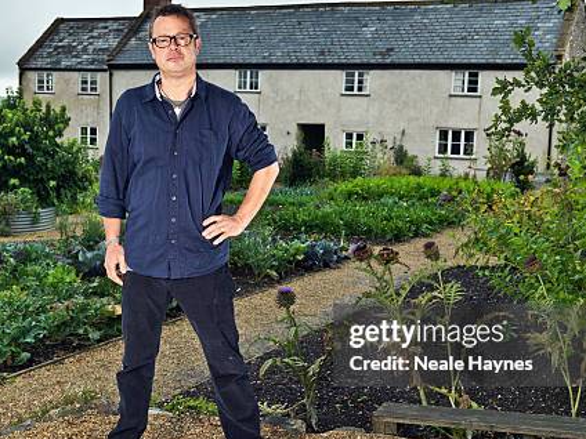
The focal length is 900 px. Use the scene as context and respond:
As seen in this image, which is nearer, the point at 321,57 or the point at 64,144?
the point at 64,144

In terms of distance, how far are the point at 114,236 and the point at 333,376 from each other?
238cm

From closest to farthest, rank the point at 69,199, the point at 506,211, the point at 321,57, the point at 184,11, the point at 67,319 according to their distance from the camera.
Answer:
the point at 184,11, the point at 67,319, the point at 506,211, the point at 69,199, the point at 321,57

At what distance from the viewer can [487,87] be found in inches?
1025

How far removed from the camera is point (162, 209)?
11.8 feet

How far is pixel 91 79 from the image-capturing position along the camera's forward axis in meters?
32.2

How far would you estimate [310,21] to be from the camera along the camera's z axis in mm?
29919

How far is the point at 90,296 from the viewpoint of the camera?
8.08 metres

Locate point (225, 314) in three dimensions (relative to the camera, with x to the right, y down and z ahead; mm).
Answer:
(-271, 383, 3625)

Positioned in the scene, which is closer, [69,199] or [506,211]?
[506,211]

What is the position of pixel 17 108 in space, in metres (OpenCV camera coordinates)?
(-4.63, -1.87, 14.98)

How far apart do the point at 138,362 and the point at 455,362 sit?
2.66m

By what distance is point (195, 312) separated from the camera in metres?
3.60

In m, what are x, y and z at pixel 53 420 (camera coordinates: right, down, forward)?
(-1.31, 1.10, 4.86)

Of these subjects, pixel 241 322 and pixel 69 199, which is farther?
pixel 69 199

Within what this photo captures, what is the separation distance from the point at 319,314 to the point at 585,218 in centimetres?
329

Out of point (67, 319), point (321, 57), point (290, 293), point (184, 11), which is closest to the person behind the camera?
point (184, 11)

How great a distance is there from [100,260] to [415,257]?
178 inches

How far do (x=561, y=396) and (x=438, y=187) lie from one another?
515 inches

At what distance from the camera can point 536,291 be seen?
19.1 ft

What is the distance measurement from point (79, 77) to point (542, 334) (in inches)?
1147

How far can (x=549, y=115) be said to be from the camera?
3.94m

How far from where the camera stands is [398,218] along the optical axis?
13978 mm
